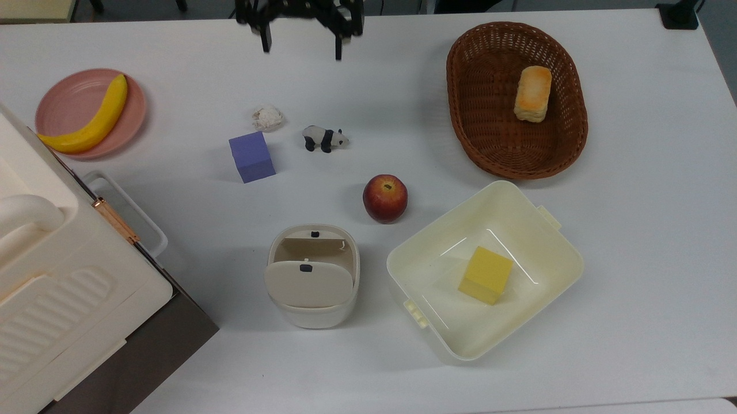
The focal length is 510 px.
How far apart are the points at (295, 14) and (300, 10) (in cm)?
1.0
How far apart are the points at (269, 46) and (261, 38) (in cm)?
1.9
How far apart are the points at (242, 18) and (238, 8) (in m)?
0.013
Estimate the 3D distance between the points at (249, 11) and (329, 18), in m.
0.101
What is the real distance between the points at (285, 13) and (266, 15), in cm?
2.3
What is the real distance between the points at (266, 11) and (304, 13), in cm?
4.5
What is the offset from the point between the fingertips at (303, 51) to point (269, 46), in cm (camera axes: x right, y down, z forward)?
-4.2, -0.5, -0.4
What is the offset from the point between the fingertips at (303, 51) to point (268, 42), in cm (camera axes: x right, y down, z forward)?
-4.2, -0.7, -1.5
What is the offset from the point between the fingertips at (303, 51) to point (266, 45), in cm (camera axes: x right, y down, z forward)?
-4.4, -0.3, -1.5
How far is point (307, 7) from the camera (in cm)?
57.4
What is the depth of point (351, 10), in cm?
58.0
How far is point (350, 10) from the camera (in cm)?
58.1
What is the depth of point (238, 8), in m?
0.595
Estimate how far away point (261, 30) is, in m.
0.620
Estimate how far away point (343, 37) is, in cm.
61.6
